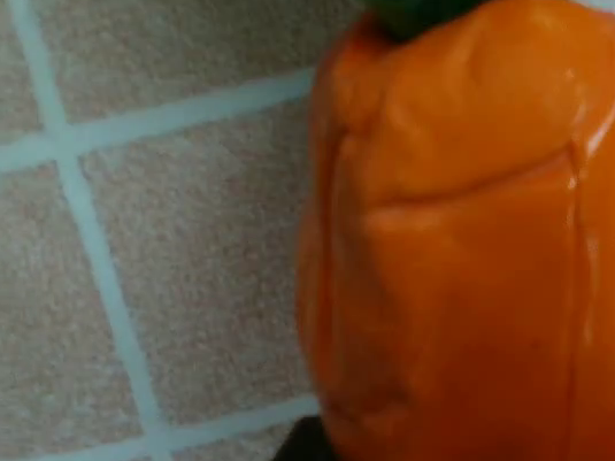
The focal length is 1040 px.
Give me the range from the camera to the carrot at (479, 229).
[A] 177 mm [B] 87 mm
B
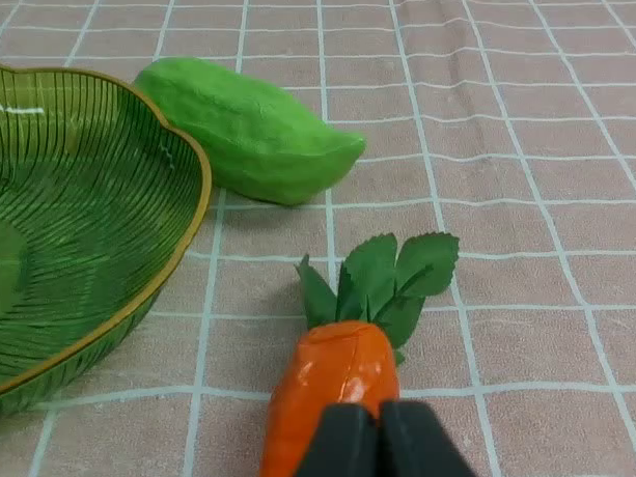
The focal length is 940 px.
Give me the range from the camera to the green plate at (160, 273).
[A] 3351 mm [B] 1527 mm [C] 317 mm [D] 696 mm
C
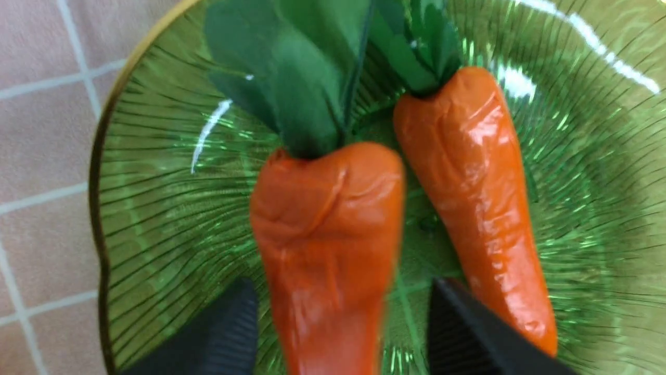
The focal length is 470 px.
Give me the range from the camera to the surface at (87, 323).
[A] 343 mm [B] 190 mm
B
